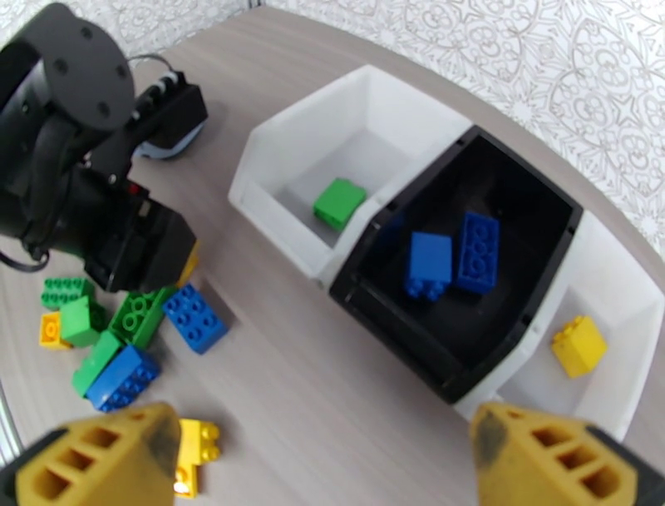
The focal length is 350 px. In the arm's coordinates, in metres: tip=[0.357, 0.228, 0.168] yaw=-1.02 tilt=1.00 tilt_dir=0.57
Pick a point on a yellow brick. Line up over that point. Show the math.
Yellow brick: at (578, 346)
Spot straight below the gripper: (340, 432)
Error right in the picture: about 0.193 m
Error up in the picture: about 0.040 m
Picture right, in the arm's axes = (cos(yaw), sin(yaw)) = (cos(-1.02), sin(-1.02)) = (0.523, -0.852)
Picture up, in the arm's axes = (-sin(yaw), cos(yaw)) = (0.852, 0.523)
Move = error right * picture right + error up * picture up = 0.193 * (0.523, -0.852) + 0.040 * (0.852, 0.523) = (0.135, -0.144) m
Goal = tip + move = (0.357, 0.228) + (0.135, -0.144) = (0.492, 0.084) m
Length of the move = sqrt(0.135^2 + (-0.144)^2) = 0.197 m
Lined up already (within 0.02 m)? 0.197 >= 0.02, so no
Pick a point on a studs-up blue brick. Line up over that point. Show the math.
Studs-up blue brick: at (192, 317)
Spot straight below the gripper: (340, 432)
Error right in the picture: about -0.112 m
Error up in the picture: about 0.081 m
Picture right, in the arm's axes = (cos(yaw), sin(yaw)) = (cos(-1.02), sin(-1.02)) = (0.523, -0.852)
Picture up, in the arm's axes = (-sin(yaw), cos(yaw)) = (0.852, 0.523)
Move = error right * picture right + error up * picture up = -0.112 * (0.523, -0.852) + 0.081 * (0.852, 0.523) = (0.010, 0.138) m
Goal = tip + move = (0.357, 0.228) + (0.010, 0.138) = (0.367, 0.366) m
Length of the move = sqrt(0.010^2 + 0.138^2) = 0.138 m
Lined up already (within 0.02 m)? 0.138 >= 0.02, so no
